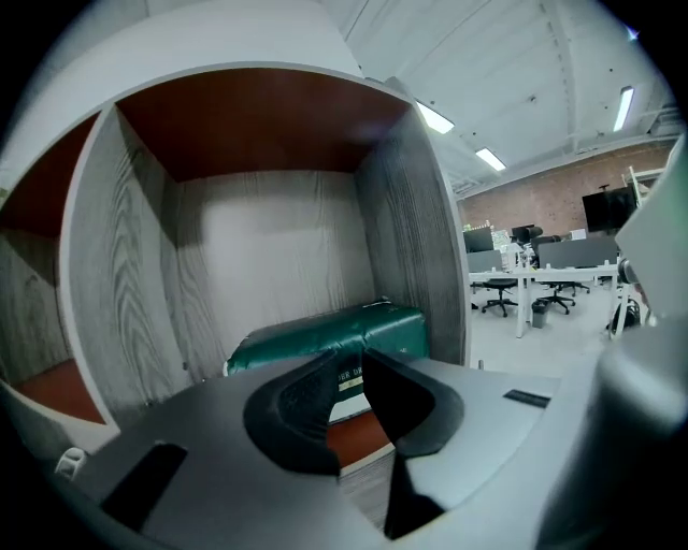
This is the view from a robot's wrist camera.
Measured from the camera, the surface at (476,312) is 214.4 centimeters away.
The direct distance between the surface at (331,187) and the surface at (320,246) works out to 8.7 centimeters.
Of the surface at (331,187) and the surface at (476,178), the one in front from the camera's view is the surface at (331,187).
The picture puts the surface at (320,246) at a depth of 20.3 centimeters.
